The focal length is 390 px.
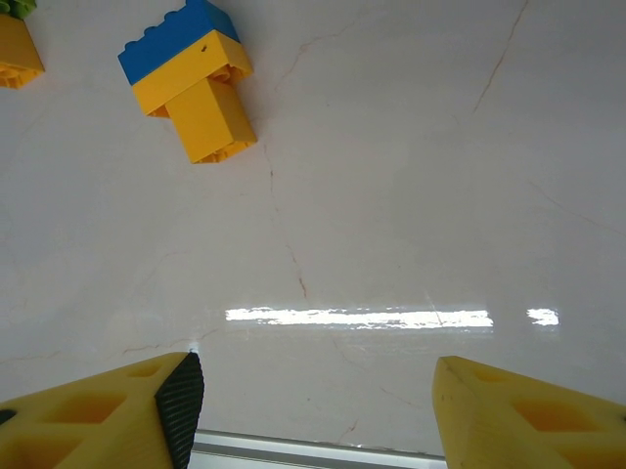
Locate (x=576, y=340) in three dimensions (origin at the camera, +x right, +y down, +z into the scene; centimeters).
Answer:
(14.7, 5.9, 21.1)

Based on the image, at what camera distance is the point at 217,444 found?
305 millimetres

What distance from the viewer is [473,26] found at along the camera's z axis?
0.642ft

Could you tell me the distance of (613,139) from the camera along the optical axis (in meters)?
0.188

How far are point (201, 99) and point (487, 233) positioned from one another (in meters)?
0.177

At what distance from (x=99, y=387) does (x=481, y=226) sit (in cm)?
19.9

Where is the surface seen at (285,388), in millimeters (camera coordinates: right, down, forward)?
(-19, 110, 275)

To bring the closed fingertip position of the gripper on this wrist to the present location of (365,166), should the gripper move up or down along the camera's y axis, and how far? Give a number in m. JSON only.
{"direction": "up", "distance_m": 0.074}

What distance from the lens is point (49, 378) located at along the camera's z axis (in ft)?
1.145

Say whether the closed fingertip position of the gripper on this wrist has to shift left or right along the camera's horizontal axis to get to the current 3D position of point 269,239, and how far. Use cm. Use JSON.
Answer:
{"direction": "left", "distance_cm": 2.9}

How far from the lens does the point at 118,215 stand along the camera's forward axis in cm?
28.7

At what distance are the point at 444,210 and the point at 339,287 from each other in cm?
8.0

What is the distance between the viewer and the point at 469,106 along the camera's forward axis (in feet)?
0.668

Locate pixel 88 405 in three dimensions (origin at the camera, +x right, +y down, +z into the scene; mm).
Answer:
(-42, 32, 72)

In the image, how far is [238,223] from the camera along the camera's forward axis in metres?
0.259

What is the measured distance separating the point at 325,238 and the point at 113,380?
176 millimetres

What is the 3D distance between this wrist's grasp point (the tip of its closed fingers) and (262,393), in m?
0.208

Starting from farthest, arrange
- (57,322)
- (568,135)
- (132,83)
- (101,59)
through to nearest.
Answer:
(57,322)
(101,59)
(132,83)
(568,135)

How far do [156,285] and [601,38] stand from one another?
1.009 ft

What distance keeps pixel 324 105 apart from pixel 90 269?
227mm

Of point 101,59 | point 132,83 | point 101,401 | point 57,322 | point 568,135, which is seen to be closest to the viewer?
point 101,401

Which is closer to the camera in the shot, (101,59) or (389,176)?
(389,176)

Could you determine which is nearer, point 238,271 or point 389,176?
point 389,176

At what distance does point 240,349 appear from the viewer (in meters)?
0.279

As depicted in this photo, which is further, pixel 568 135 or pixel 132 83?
pixel 132 83

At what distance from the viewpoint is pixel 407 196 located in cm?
22.3

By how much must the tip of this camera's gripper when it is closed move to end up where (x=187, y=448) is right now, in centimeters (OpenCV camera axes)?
(-2.9, 1.5, -0.7)
